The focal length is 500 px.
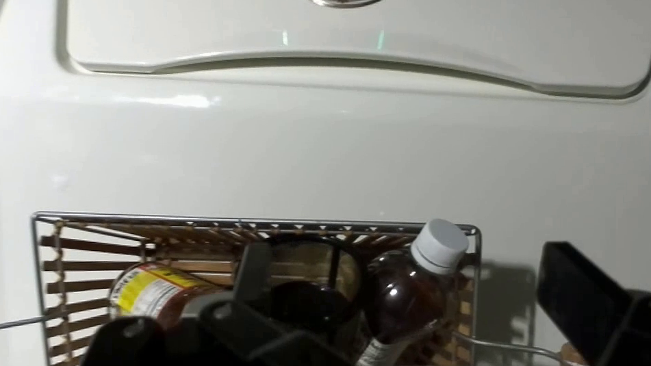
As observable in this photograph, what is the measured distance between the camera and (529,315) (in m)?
0.436

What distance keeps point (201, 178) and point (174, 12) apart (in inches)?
6.51

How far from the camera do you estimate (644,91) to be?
1.343ft

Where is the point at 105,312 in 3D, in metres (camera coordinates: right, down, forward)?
(-0.194, 0.114, 0.433)

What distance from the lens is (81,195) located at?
475 millimetres

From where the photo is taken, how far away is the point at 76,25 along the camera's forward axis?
49.2cm

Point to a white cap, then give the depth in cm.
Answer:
(440, 245), 31.0 cm

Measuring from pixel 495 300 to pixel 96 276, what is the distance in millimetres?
348

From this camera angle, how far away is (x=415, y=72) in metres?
0.442

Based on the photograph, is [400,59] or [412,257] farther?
[400,59]

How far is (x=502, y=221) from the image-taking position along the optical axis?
16.96 inches

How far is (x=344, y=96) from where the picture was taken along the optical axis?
44.6 centimetres

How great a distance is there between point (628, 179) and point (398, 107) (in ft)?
0.639

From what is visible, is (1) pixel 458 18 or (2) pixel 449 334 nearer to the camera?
(2) pixel 449 334

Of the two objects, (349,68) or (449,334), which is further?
(349,68)

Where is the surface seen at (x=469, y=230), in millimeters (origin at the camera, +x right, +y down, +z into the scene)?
(97, 32, 340)

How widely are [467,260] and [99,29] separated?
1.316 ft

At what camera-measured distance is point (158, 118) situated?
46.3 centimetres
